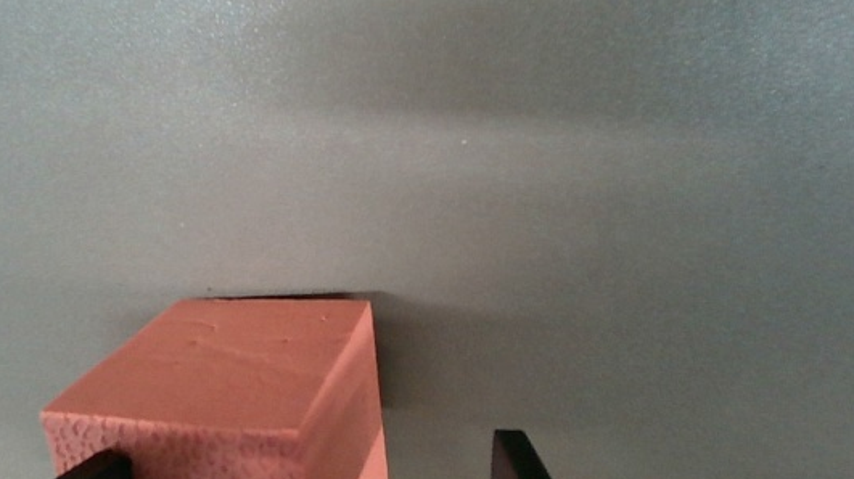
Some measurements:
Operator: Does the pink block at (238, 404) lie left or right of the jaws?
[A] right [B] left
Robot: B
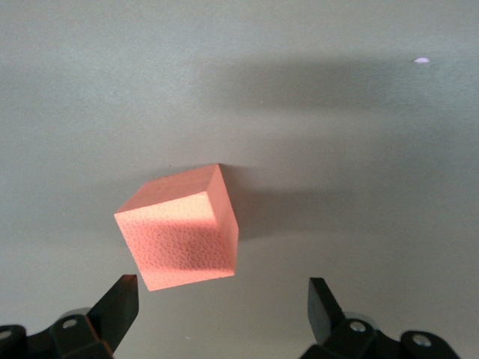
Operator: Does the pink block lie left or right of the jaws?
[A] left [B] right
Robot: A
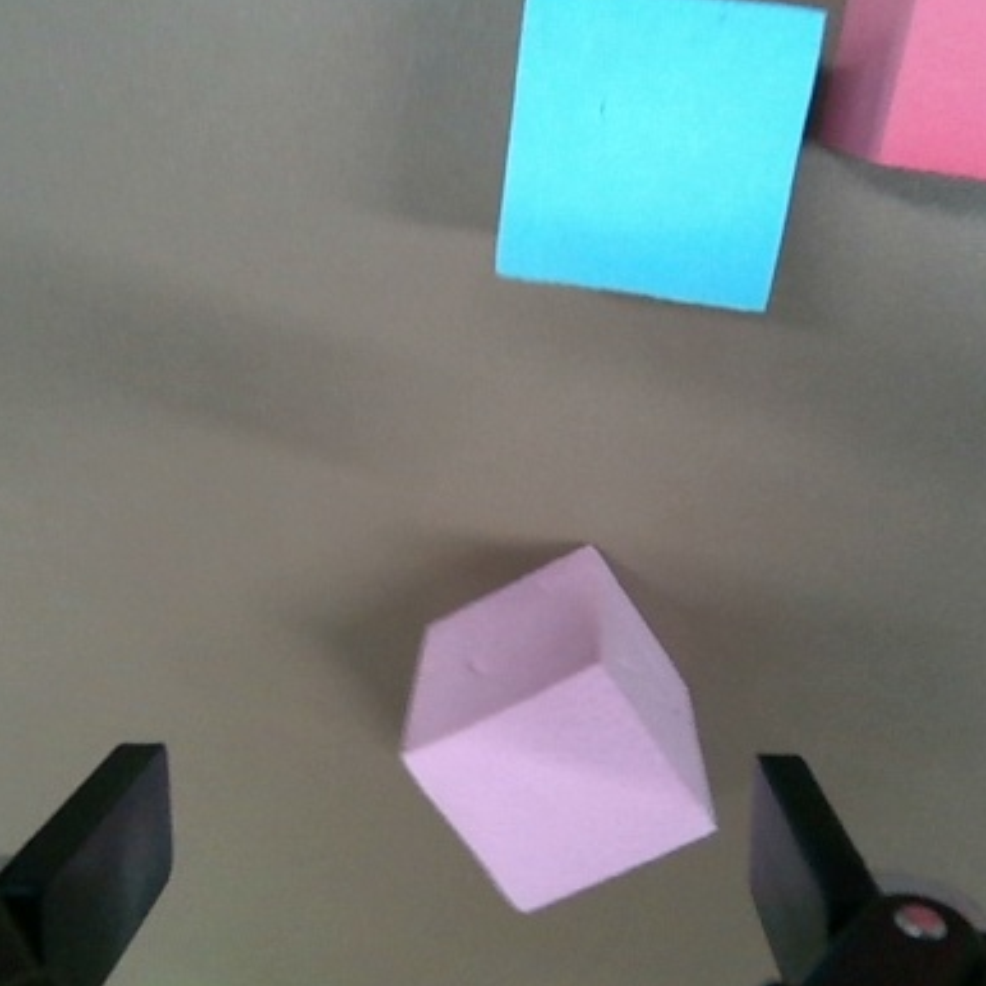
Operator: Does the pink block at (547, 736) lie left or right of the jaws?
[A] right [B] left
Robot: A
